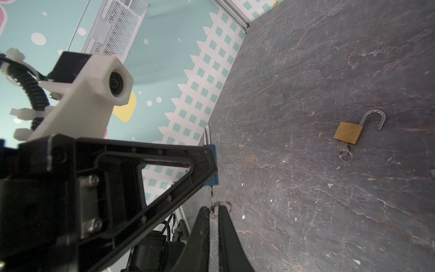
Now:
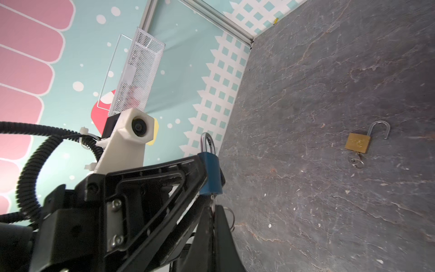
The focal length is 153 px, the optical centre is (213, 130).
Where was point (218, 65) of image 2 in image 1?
[209, 46]
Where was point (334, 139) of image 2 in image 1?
[323, 129]
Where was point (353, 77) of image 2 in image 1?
[350, 63]
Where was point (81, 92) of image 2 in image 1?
[42, 47]
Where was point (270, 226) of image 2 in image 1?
[243, 217]
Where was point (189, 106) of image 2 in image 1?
[174, 85]
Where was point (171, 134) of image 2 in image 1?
[149, 113]
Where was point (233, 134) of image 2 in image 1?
[217, 120]
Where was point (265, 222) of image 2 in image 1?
[239, 213]
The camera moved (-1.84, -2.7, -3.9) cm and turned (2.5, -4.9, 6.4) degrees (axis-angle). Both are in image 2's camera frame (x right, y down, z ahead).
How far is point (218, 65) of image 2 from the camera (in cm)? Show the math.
In image 1: (209, 46)
Lens distortion: small, but non-square pixels can throw off triangulation
Depth by eye ≈ 69.6 cm
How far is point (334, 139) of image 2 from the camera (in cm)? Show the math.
In image 1: (323, 129)
Lens distortion: small
With the camera's turn undone = (323, 129) rotated by (-2.5, 4.9, -6.4) degrees = (344, 122)
Parallax in y = 122 − 139 = -17 px
Pixels from centre = 122 − 130 = -8 px
Depth = (focal length × move down − pixels from centre × move ahead) / parallax = (153 × (-2.7) − (-8) × (-3.9)) / (-17) = (-413.1 − 31.2) / (-17) = -444.3 / (-17) = 26.1 cm
